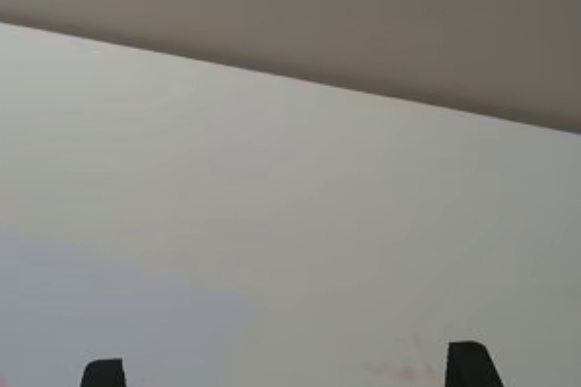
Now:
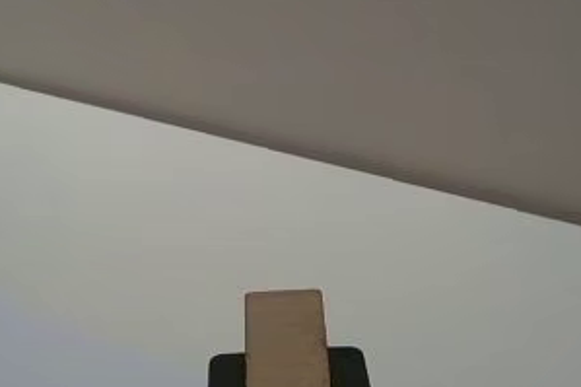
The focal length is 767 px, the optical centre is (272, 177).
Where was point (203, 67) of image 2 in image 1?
out of view
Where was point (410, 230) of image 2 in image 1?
[223, 104]
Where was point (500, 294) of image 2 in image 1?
[302, 153]
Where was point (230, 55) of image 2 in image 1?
out of view
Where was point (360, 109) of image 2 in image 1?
out of view
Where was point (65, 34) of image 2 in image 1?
out of view
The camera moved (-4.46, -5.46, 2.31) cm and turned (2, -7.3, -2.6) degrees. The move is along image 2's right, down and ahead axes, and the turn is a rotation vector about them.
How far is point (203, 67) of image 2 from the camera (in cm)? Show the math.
In image 1: out of view, so can't triangulate
Depth by eye ≈ 46.9 cm
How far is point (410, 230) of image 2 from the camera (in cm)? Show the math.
In image 1: (223, 104)
Lens distortion: small
With the camera's turn undone = (223, 104) rotated by (-2, 7.3, 2.6) degrees = (324, 131)
Shift in y = 131 − 230 = -99 px
Pixels from centre = 131 − 177 = -46 px
Depth = (focal length × move down − pixels from centre × move ahead) ÷ shift = (767 × (-5.46) − (-46) × 2.31) ÷ (-99) = (-4187.82 − (-106.26)) ÷ (-99) = -4081.56 ÷ (-99) = 41.2 cm
